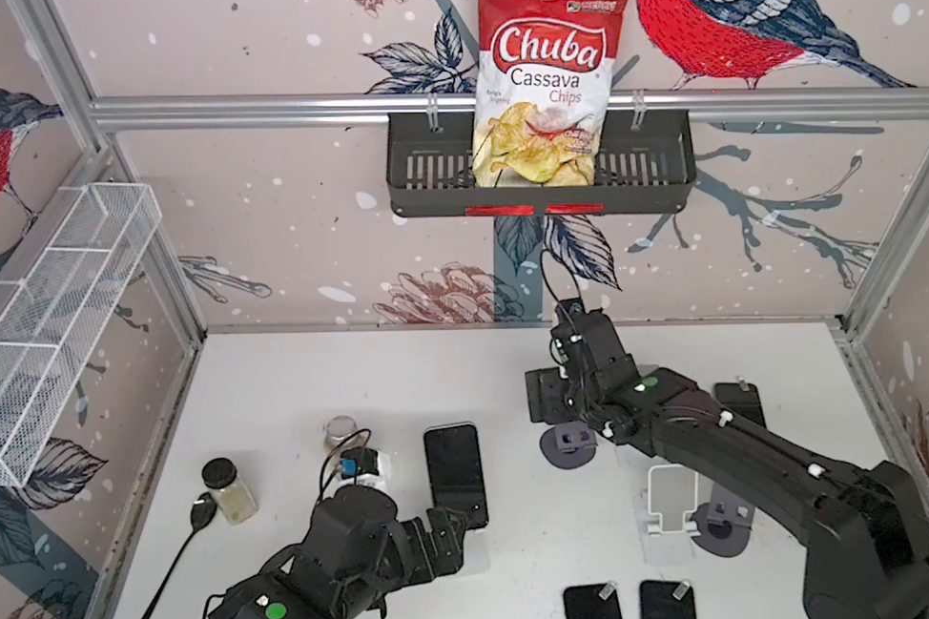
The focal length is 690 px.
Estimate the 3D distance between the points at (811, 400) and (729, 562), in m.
0.341
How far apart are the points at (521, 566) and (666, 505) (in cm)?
21.1
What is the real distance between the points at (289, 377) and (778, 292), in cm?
86.9
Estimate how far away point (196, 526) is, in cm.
98.4
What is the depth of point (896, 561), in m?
0.534
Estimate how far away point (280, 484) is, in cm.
103.4
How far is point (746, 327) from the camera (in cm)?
124.3
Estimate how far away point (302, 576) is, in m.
0.583
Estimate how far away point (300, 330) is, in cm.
126.7
